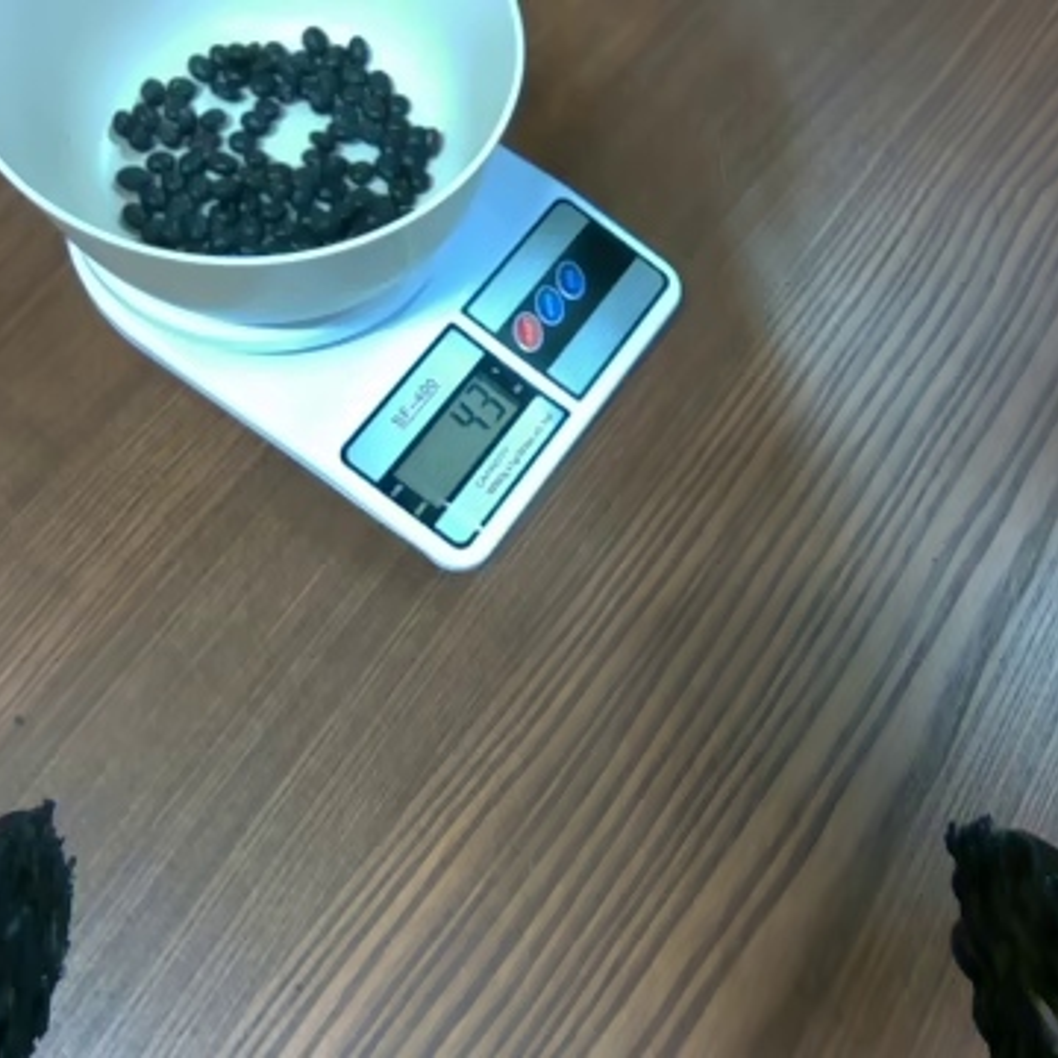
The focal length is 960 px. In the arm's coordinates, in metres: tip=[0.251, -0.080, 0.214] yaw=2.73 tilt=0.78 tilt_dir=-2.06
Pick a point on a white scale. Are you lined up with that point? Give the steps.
White scale: at (442, 392)
Going straight down, the gripper lands at: (466, 853)
Offset right in the image ~ -0.014 m
Offset up in the image ~ 0.157 m
Image right, in the arm's axes = (cos(yaw), sin(yaw)) = (cos(2.73), sin(2.73)) = (-0.916, 0.400)
Image up, in the arm's axes = (-sin(yaw), cos(yaw)) = (-0.400, -0.916)
Move = offset right * image right + offset up * image up = -0.014 * (-0.916, 0.400) + 0.157 * (-0.400, -0.916) = (-0.050, -0.149) m
Goal = tip + move = (0.251, -0.080) + (-0.050, -0.149) = (0.201, -0.229) m
Distance to move = sqrt((-0.050)**2 + (-0.149)**2) = 0.157 m
Lined up (within 0.02 m)? 0.157 >= 0.02, so no
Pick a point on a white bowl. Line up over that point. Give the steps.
White bowl: at (54, 60)
Going straight down, the gripper lands at: (466, 853)
Offset right in the image ~ -0.144 m
Offset up in the image ~ 0.242 m
Image right, in the arm's axes = (cos(yaw), sin(yaw)) = (cos(2.73), sin(2.73)) = (-0.916, 0.400)
Image up, in the arm's axes = (-sin(yaw), cos(yaw)) = (-0.400, -0.916)
Move = offset right * image right + offset up * image up = -0.144 * (-0.916, 0.400) + 0.242 * (-0.400, -0.916) = (0.035, -0.279) m
Goal = tip + move = (0.251, -0.080) + (0.035, -0.279) = (0.286, -0.359) m
Distance to move = sqrt(0.035**2 + (-0.279)**2) = 0.281 m
Already lined up (within 0.02 m)? 0.281 >= 0.02, so no
